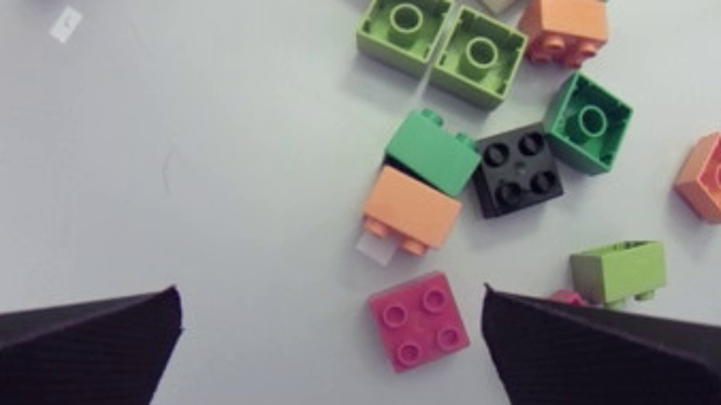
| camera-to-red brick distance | 18 cm |
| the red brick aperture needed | 3 cm |
